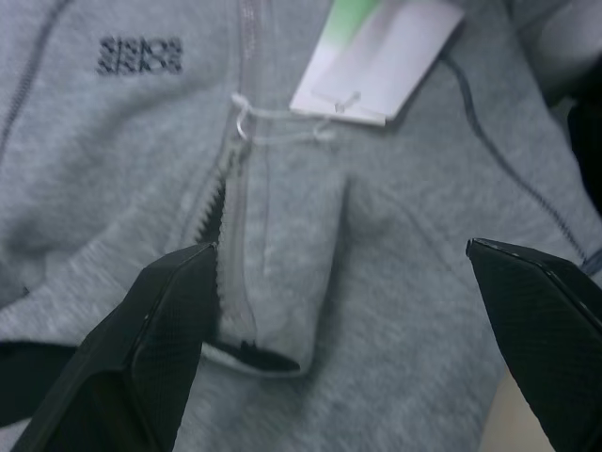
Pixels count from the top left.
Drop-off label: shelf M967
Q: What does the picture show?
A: A grey zip-up garment with a tag attached lies beneath two dark gripper fingers.
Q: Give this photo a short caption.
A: Gripper over a grey zip-up garment
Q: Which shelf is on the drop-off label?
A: Shelf M967
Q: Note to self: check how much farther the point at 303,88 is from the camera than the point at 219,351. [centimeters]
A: How much farther the point at 303,88 is than the point at 219,351 from the camera: 6.8 cm.
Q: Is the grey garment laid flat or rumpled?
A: Rumpled
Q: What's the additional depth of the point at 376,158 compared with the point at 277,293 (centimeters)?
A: The depth gap between the point at 277,293 and the farther point at 376,158 is 4.1 cm.
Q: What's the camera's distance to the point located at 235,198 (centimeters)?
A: The distance between the camera and the point located at 235,198 comes out to 14.0 cm.
